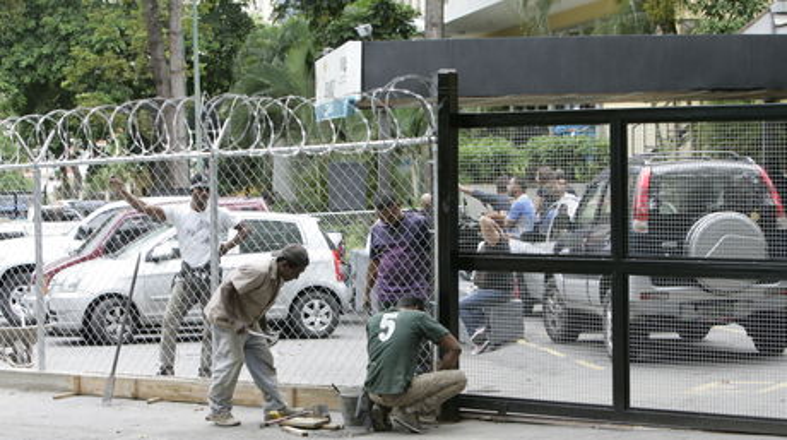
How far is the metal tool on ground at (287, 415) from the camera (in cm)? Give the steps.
Endpoints: (261, 423), (308, 411)
Real span ~ 36.5 cm
Span in pixels = sqrt((308 - 261)**2 + (423 - 411)**2) = 49 px
Focal length ~ 1300 px
Depth = focal length * real span / span in pixels = 1300 * 36.5 / 49 = 968.4 cm
